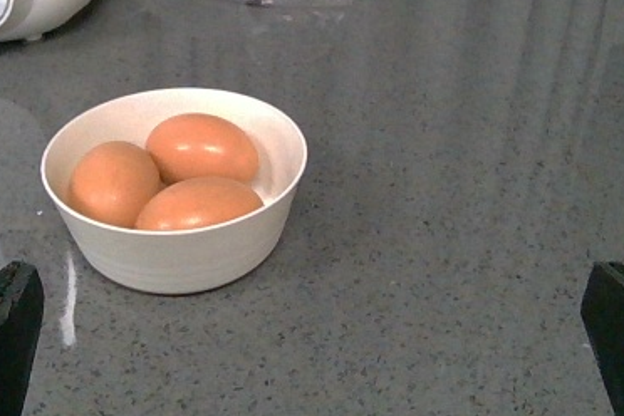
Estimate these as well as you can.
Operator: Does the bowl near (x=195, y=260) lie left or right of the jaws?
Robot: left
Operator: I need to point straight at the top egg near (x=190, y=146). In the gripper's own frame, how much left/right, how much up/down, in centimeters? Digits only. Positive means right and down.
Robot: -3.5, 9.5
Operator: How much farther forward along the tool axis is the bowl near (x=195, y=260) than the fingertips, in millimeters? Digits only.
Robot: 126
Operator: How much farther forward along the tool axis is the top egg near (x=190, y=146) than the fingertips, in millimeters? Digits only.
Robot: 193
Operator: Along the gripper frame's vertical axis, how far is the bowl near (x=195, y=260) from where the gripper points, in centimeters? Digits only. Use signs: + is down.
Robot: 10.6
